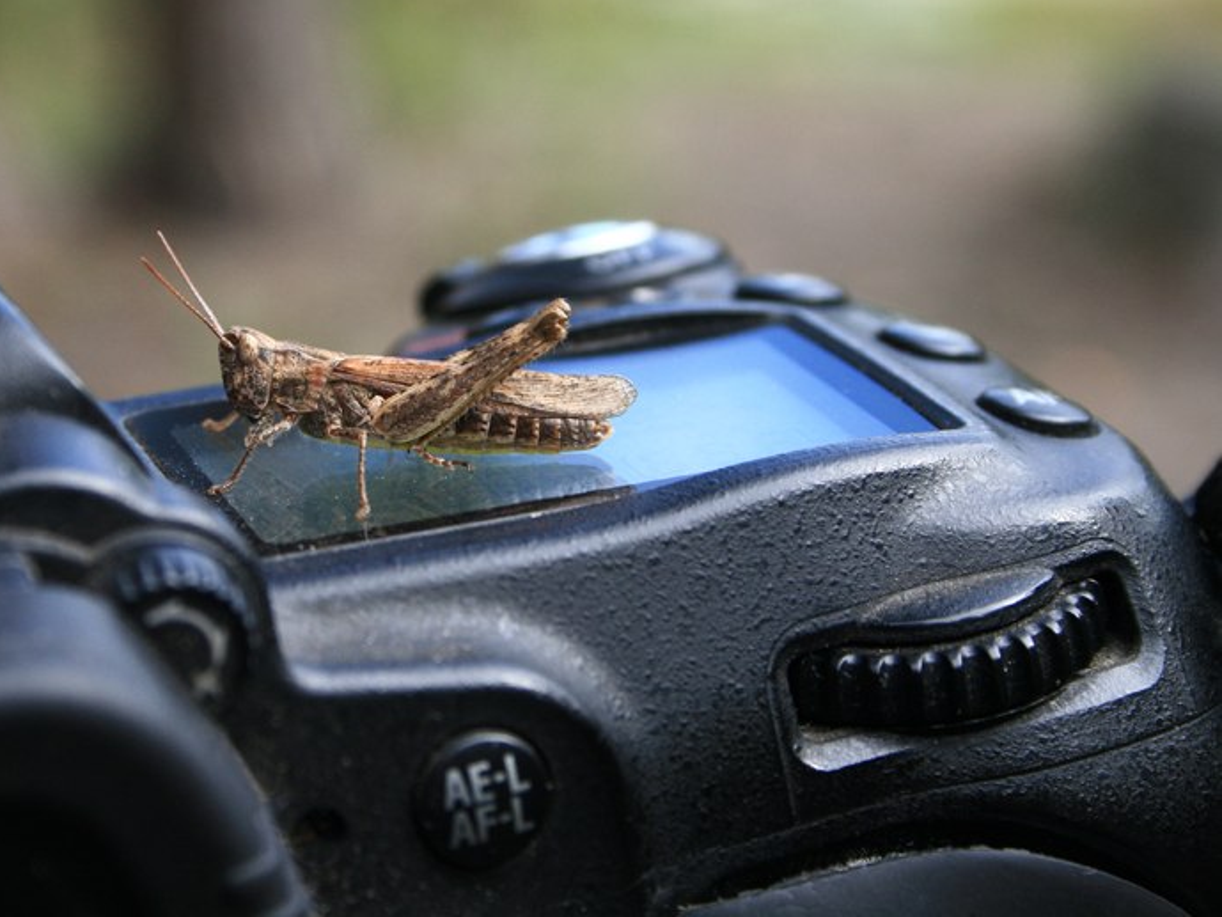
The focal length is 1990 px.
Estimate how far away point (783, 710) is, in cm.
8.2
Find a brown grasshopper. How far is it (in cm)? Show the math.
Location: (412, 392)
Edge pixels: (224, 382), (625, 410)
Size in the image = sqrt((625 - 224)^2 + (410 - 382)^2) = 402 px
Real size ≈ 2.0 cm
Depth = focal length * real size / size in the image = 1990 * 2.0 / 402 = 9.9 cm
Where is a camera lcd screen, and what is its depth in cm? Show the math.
Location: (641, 453)
Edge pixels: (151, 446), (896, 396)
Size in the image = sqrt((896 - 151)^2 + (446 - 396)^2) = 747 px
Real size ≈ 3.5 cm
Depth = focal length * real size / size in the image = 1990 * 3.5 / 747 = 9.3 cm
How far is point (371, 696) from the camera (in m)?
0.075
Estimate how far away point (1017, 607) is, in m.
0.083
